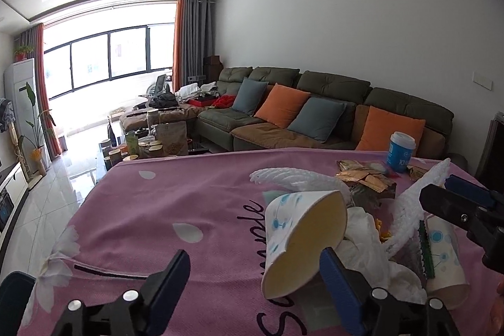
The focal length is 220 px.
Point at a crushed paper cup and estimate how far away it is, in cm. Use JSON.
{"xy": [303, 222], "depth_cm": 13.9}
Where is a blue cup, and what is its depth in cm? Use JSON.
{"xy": [402, 143], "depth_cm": 35.0}
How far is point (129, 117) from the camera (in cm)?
207.1
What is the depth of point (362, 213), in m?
0.170
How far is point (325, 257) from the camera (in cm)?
10.4
